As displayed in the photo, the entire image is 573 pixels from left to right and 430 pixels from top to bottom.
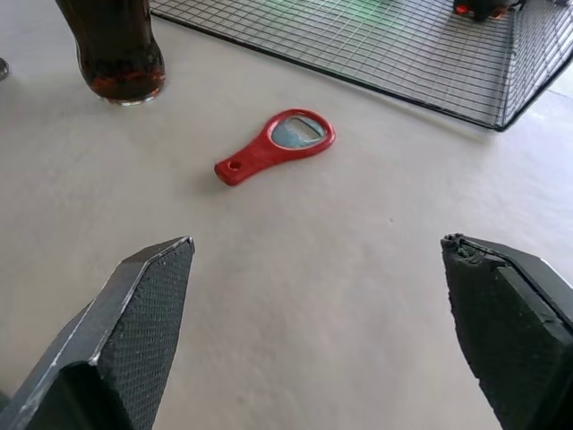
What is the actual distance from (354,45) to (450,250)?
0.256 m

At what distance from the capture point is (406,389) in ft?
0.454

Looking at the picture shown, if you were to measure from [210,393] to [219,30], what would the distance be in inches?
10.76

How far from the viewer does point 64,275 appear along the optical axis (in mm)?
156

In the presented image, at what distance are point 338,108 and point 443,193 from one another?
0.305 ft

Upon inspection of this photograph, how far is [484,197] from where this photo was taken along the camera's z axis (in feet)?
0.689

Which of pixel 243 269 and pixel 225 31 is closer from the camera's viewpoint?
pixel 243 269

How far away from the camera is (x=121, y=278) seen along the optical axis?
0.072 m

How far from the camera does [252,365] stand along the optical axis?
0.141 m

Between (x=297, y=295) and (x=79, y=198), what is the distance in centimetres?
12.4

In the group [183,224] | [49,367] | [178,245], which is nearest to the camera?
[49,367]

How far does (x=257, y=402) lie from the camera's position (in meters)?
0.133

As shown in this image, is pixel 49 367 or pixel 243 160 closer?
pixel 49 367

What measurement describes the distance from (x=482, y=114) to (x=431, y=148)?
0.202 feet

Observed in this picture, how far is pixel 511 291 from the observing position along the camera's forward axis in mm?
69

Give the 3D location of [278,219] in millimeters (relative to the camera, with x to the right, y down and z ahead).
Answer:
(-2, 2, 186)

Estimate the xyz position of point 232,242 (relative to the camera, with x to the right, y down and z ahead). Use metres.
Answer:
(-0.025, 0.013, 0.174)

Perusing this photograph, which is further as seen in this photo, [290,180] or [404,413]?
[290,180]

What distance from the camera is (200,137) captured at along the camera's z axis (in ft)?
0.719

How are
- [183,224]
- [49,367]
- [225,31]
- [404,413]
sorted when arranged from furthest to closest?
[225,31] → [183,224] → [404,413] → [49,367]

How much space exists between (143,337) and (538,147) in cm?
27.6

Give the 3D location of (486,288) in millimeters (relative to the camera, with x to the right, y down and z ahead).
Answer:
(45, 16, 77)

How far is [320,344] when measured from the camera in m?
0.148
